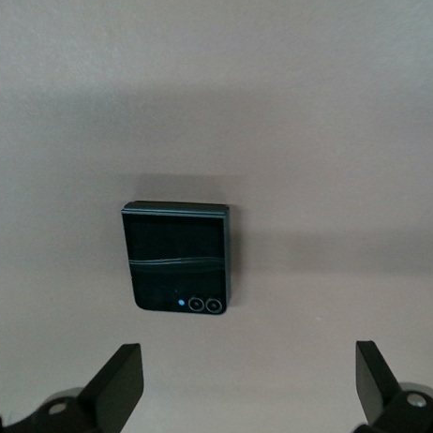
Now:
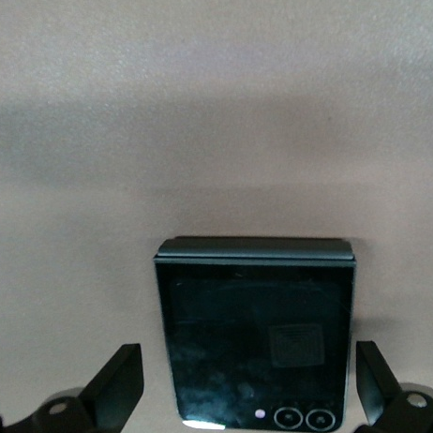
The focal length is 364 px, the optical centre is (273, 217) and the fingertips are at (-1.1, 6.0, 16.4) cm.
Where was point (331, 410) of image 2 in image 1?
[219, 300]
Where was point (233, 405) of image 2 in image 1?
[166, 297]
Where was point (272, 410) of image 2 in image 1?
[187, 299]
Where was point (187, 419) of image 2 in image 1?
[140, 305]
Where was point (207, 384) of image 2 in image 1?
[151, 284]
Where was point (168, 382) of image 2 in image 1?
[129, 283]
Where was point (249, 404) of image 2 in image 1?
[175, 296]
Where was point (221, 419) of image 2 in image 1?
[159, 305]
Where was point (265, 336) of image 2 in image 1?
[181, 255]
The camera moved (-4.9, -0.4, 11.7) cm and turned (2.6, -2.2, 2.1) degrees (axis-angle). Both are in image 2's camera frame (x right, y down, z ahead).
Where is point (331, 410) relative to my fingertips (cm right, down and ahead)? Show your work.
In image 1: (219, 300)
Lens distortion: small
Corrected for the turn = (219, 300) rotated by (-2.6, 2.2, -2.1) degrees = (236, 319)
Shift in x = 236 - 331 = -95 px
Pixels from centre = 236 - 273 = -37 px
Depth = (focal length · move right - pixels from centre · move ahead) / shift = (364 · (-4.9) - (-37) · 11.7) / (-95) = (-1783.6 - (-432.9)) / (-95) = -1350.7 / (-95) = 14.2 cm
Right of the camera = (x - centre x) · depth / focal length = (331 - 273) · 14.2 / 364 = 2.3 cm
Down from the camera = (y - centre y) · depth / focal length = (410 - 217) · 14.2 / 364 = 7.5 cm
From the fingertips = (right, down, depth) - fingertips = (2.3, 7.5, 14.2) - (-1.1, 6.0, 16.4) = (3.4, 1.5, -2.2) cm
Would closing now pinch that exact spot? maybe
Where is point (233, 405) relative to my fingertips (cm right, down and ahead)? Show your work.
In image 1: (166, 297)
Lens distortion: small
Corrected for the turn = (166, 297) rotated by (-2.6, 2.2, -2.1) degrees = (183, 317)
Shift in y = 317 - 405 = -88 px
Pixels from centre = 317 - 217 = 100 px
Depth = (focal length · move down - pixels from centre · move ahead) / shift = (364 · (-0.4) - 100 · 11.7) / (-88) = (-145.6 - 1170) / (-88) = -1315.6 / (-88) = 14.9 cm
Right of the camera = (x - centre x) · depth / focal length = (233 - 273) · 14.9 / 364 = -1.6 cm
Down from the camera = (y - centre y) · depth / focal length = (405 - 217) · 14.9 / 364 = 7.7 cm
From the fingertips = (right, down, depth) - fingertips = (-1.6, 7.7, 14.9) - (-1.1, 6.0, 16.4) = (-0.5, 1.7, -1.5) cm
Would closing now pinch that exact spot? maybe
